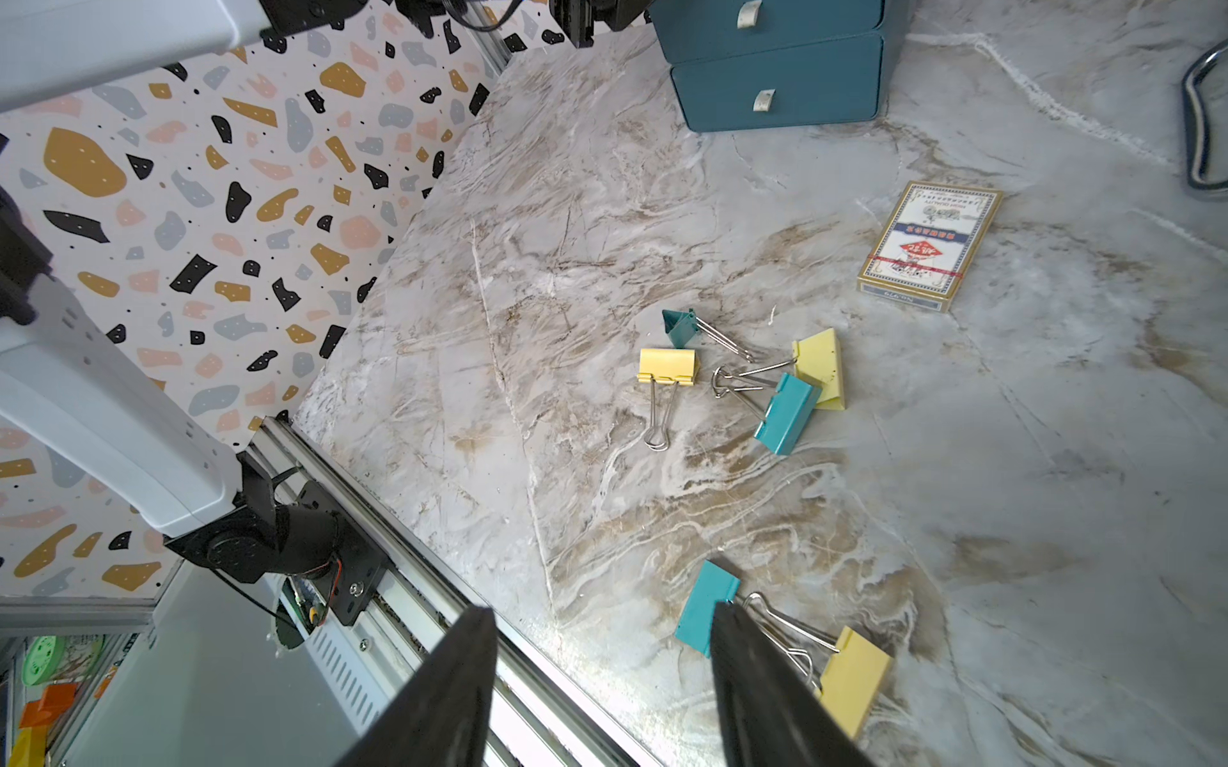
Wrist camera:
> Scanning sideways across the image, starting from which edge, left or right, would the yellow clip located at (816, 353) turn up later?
Left.
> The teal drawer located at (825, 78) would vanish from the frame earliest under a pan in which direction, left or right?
Left.
